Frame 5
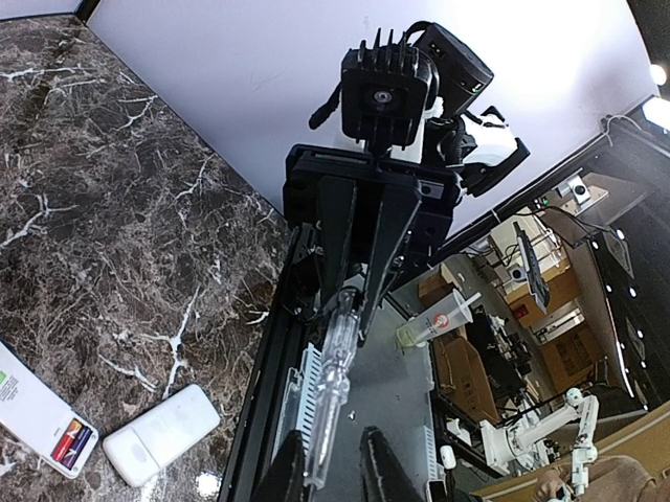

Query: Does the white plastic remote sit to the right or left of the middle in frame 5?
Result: left
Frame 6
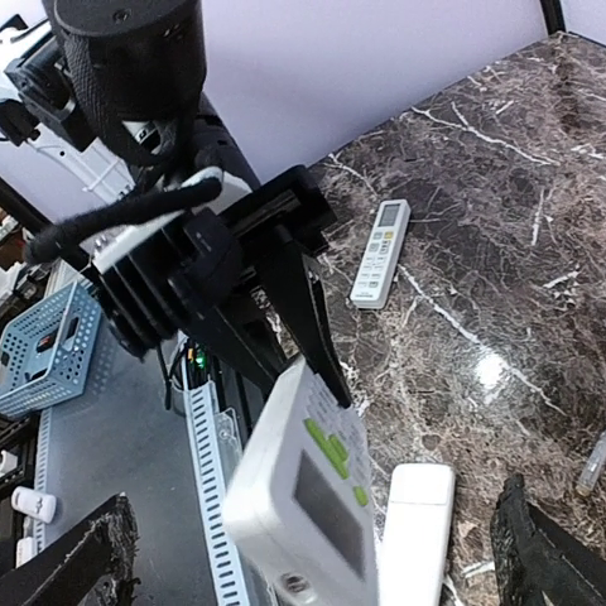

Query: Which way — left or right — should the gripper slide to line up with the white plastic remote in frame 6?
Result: right
